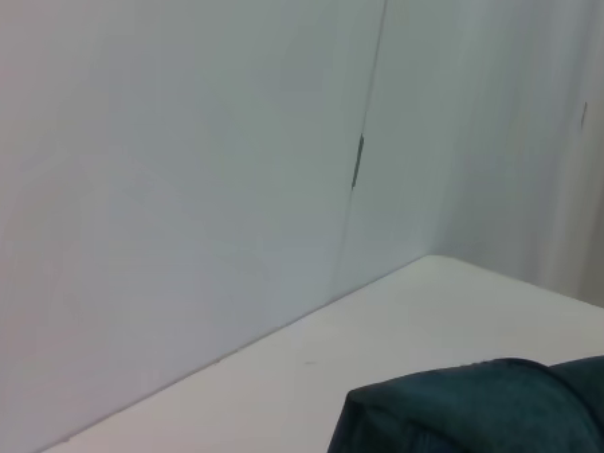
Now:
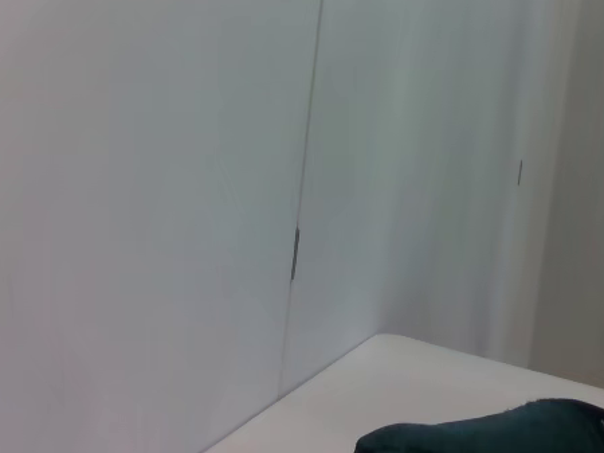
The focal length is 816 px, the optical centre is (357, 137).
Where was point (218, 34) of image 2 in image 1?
out of view
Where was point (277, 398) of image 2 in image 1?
[330, 300]
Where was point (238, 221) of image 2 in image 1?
[306, 118]
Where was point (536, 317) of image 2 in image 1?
[585, 265]
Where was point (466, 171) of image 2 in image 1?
[531, 104]
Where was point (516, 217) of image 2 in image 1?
[575, 159]
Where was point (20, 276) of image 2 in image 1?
[101, 138]
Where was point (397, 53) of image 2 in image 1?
out of view
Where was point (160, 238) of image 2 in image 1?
[232, 123]
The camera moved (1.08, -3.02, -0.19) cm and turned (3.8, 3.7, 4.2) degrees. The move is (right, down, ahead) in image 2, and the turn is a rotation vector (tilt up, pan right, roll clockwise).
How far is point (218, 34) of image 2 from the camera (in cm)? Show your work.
In image 1: out of view, so can't triangulate
Depth by eye ≈ 51.5 cm
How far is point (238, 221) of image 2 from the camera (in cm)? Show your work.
In image 1: (306, 118)
Lens distortion: small
Without the rotation = (306, 118) rotated by (-3.8, -3.7, -4.2) degrees = (253, 178)
Disparity in y = 178 - 221 = -43 px
Pixels from centre = 178 - 137 = 41 px
Depth = (focal length × move down - pixels from centre × move ahead) / disparity = (816 × (-3.02) - 41 × (-0.19)) / (-43) = (-2464.32 - (-7.79)) / (-43) = -2456.53 / (-43) = 57.1 cm
